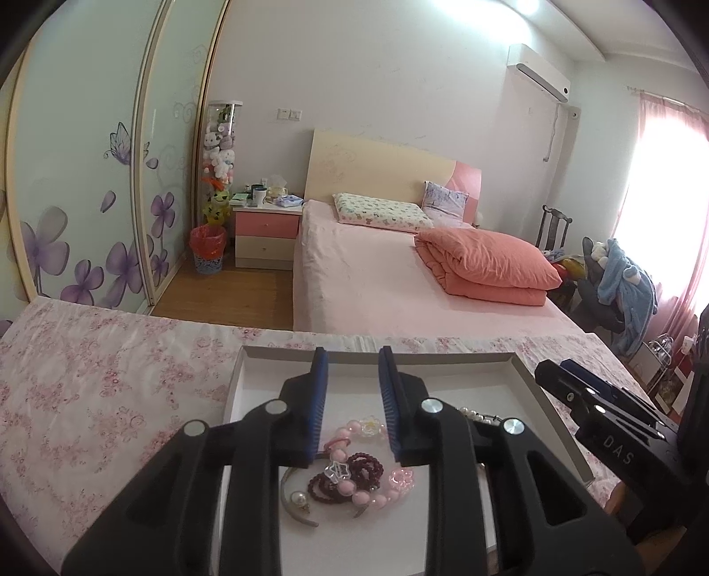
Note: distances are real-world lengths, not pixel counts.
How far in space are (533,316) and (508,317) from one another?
0.631ft

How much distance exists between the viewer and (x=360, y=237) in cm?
151.0

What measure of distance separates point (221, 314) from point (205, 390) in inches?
52.04

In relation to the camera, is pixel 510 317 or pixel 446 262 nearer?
pixel 510 317

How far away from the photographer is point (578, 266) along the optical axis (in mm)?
1659

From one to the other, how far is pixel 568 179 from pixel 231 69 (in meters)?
3.35

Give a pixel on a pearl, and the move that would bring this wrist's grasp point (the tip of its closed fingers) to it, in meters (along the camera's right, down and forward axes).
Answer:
(296, 503), offset (-0.040, 0.114, 0.013)

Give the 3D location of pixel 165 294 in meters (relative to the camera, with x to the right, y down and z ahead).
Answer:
(-1.167, 0.033, 1.403)

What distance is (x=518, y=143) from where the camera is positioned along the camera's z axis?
2.05 metres

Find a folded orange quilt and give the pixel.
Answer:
[487, 266]

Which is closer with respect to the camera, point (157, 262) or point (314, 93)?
point (157, 262)

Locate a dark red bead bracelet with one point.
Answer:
[368,465]

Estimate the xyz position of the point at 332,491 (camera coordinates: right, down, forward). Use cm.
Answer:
(-1.6, 14.8, 15.9)

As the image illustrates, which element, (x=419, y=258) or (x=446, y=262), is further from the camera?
(x=419, y=258)

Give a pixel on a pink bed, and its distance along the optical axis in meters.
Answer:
(376, 274), 1.183 meters

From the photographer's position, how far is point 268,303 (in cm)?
157.2

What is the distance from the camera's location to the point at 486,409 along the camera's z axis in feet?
0.85

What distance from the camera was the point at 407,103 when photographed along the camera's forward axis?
1752 mm

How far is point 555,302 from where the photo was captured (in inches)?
78.79

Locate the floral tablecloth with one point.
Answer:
(88,390)

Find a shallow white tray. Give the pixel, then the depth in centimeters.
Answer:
(527, 390), 26.8 centimeters

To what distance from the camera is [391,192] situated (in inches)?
80.30

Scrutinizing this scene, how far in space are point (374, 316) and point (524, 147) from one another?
252.5 cm
